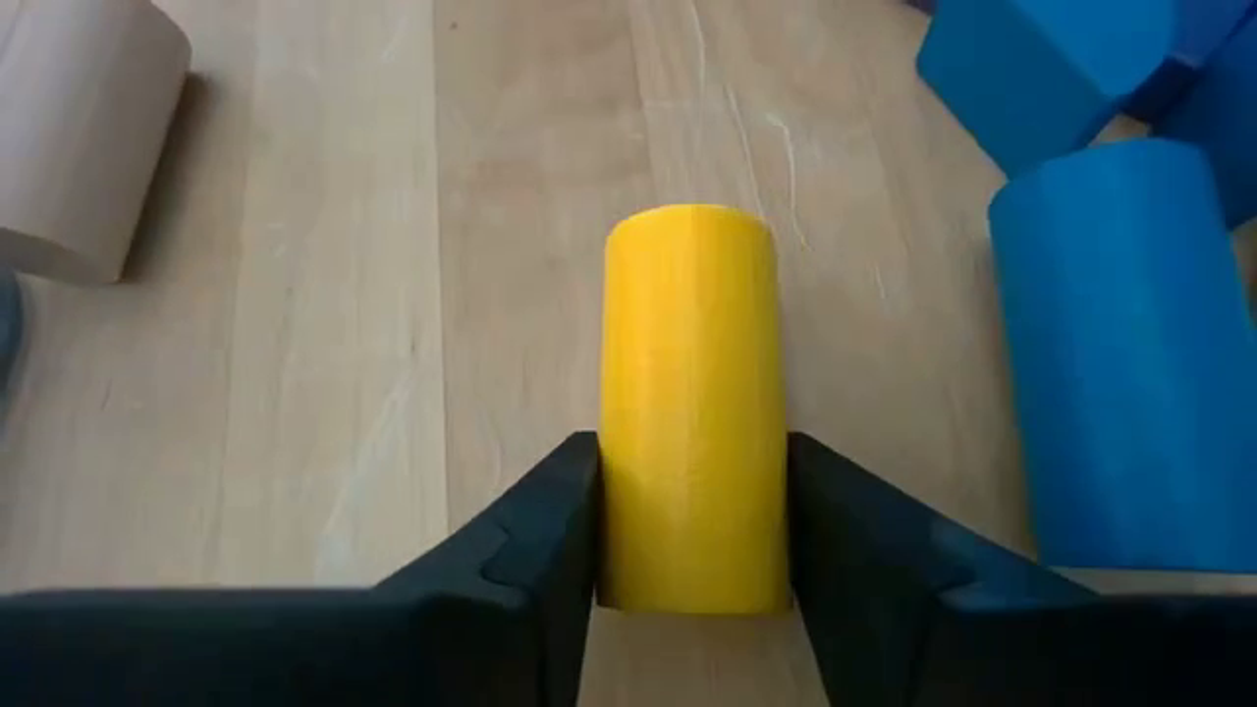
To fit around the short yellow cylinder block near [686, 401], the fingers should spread 2.8 centimetres.
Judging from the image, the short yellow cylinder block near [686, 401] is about 6.0 centimetres long.
